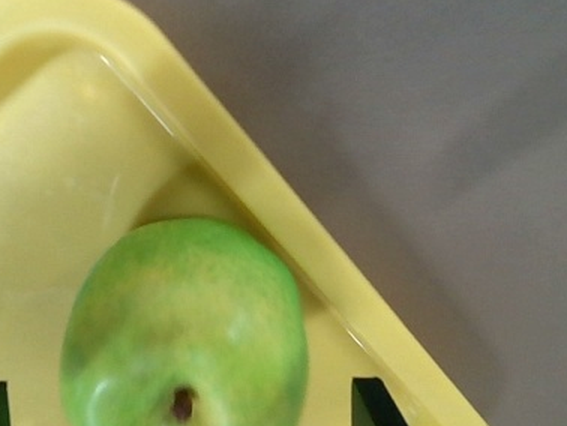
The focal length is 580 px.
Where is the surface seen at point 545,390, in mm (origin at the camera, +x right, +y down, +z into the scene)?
(115, 78, 274)

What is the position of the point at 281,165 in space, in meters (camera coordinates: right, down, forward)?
(-0.001, -0.017, 0.204)

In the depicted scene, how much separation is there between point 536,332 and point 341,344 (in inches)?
3.30

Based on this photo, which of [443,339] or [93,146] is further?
[443,339]

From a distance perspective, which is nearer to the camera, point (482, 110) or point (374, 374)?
point (482, 110)

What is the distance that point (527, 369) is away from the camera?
267mm

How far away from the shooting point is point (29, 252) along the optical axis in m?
0.201

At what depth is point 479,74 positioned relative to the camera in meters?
0.197

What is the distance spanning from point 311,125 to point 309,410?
5.16 inches

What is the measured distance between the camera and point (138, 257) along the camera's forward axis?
6.70 inches

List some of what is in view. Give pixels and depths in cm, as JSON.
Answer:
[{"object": "apple", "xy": [183, 351], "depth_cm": 15.7}]

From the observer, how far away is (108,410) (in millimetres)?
157

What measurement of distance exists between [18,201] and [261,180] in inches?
3.53

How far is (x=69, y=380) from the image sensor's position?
16.4cm

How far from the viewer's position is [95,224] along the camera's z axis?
7.87 inches

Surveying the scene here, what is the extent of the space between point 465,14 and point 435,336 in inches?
5.16

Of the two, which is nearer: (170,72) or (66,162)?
(170,72)

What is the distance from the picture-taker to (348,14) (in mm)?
182
